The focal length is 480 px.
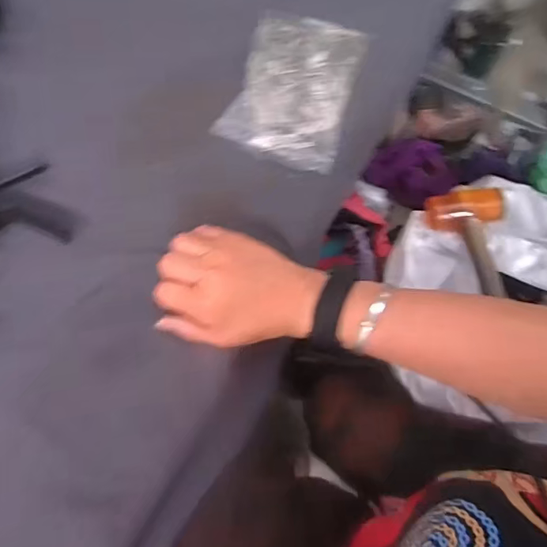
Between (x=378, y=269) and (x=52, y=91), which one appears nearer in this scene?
(x=52, y=91)

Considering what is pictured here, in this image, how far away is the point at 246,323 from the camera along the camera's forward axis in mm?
371

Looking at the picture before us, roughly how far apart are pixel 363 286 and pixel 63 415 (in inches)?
10.23

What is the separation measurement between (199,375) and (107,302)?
10.2 cm

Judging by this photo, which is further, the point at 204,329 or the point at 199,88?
the point at 199,88

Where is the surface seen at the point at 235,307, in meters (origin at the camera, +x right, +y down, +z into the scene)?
(-0.029, 0.026, 0.367)

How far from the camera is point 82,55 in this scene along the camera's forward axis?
21.78 inches

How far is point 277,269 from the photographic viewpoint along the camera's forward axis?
1.230ft

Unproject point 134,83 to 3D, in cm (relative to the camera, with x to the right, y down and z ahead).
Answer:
(-16.9, -23.1, 58.3)

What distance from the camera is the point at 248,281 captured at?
367 millimetres

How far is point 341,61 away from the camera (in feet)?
1.51

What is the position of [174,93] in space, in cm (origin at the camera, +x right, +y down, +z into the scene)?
(-12.4, -22.5, 60.0)

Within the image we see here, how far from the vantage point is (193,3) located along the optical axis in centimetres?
58.1

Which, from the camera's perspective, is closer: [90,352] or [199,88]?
[90,352]

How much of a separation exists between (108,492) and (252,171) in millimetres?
292

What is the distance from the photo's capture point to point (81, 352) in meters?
0.40

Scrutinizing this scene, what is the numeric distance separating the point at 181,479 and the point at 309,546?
0.14 metres

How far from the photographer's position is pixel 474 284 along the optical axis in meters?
0.70

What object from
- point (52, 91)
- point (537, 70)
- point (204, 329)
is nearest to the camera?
point (204, 329)

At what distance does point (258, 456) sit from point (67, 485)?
0.15 metres

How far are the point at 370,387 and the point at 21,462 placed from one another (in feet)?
1.01

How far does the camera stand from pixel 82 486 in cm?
37.2

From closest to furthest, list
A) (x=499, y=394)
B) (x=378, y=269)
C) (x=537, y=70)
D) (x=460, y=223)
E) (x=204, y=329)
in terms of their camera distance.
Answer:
(x=499, y=394), (x=204, y=329), (x=460, y=223), (x=378, y=269), (x=537, y=70)
